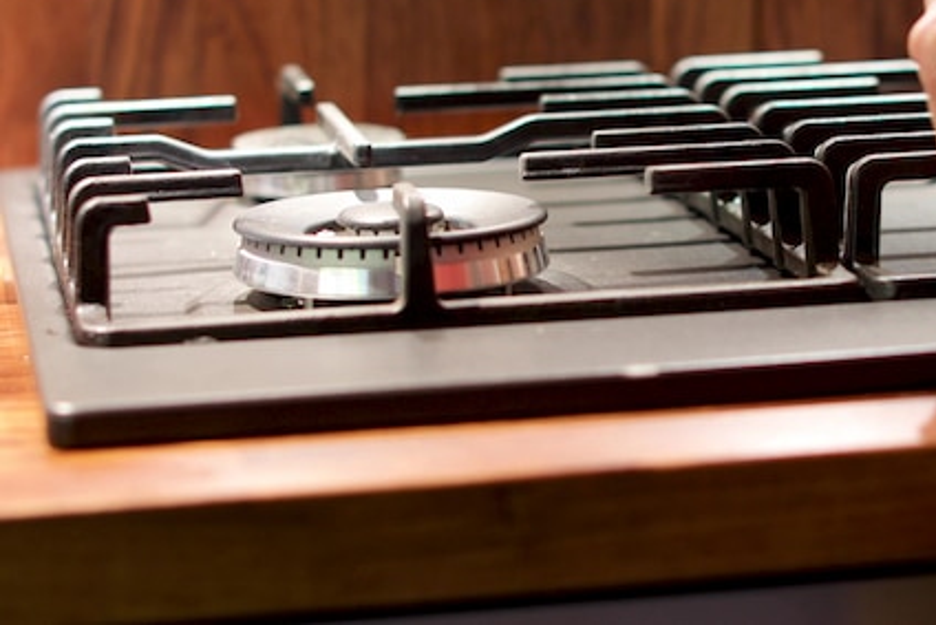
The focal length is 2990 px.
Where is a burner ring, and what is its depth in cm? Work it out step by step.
Pixel: (371, 244)
Edge pixels: (239, 250), (541, 237)
Size in pixels = sqrt((541 - 239)^2 + (250 - 237)^2) = 302 px
True size ≈ 10.0 cm
Distance = focal length * true size / size in pixels = 2990 * 10.0 / 302 = 99.0 cm
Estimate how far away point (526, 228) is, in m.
1.004
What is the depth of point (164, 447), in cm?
86.4
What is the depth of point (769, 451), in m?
0.857
